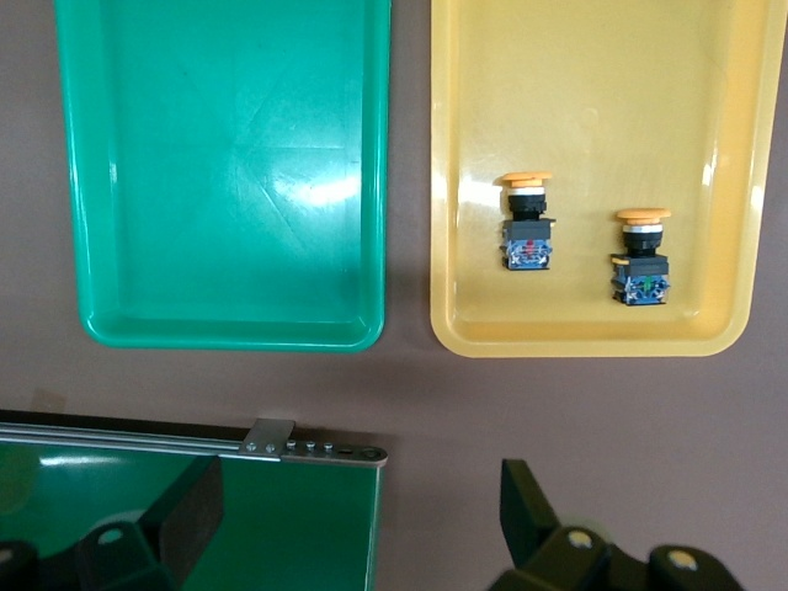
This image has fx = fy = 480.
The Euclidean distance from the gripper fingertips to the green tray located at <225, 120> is 33.4 centimeters.
